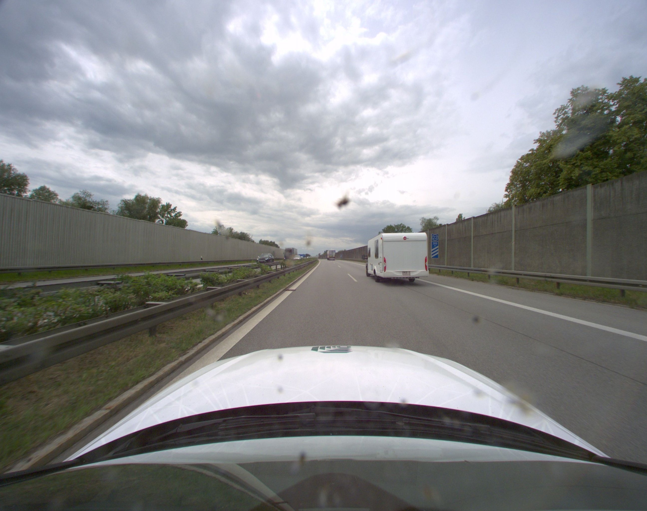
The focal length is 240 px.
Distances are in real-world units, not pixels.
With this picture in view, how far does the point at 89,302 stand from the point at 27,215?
695 inches

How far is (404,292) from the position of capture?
32.2 ft

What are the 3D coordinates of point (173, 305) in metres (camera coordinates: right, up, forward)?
(-2.57, -0.84, 4.03)

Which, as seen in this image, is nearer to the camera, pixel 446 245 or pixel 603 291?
pixel 603 291

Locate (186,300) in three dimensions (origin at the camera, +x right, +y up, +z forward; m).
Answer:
(-2.57, -0.83, 4.40)

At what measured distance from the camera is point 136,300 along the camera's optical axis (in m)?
4.21

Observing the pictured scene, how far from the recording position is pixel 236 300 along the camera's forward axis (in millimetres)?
7247

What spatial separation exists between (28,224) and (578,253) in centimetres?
2824

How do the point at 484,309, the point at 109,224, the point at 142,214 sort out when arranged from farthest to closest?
the point at 142,214, the point at 109,224, the point at 484,309

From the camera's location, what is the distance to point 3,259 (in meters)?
13.0

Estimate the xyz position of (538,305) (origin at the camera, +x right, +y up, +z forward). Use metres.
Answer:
(6.08, -1.45, 7.01)

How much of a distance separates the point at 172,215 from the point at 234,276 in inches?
2760

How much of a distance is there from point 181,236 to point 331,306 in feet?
91.1

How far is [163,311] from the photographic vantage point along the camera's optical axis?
3951 mm

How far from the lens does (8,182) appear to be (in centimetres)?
3558

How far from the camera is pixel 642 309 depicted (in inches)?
255

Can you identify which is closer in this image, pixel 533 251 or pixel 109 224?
pixel 533 251

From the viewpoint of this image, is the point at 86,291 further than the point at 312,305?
No

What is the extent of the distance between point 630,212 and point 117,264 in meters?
27.7

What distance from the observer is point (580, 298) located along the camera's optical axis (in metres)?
8.19

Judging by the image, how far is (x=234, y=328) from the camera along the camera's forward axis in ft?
16.9

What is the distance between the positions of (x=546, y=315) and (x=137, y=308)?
8522mm

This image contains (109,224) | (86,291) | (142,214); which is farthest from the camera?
(142,214)
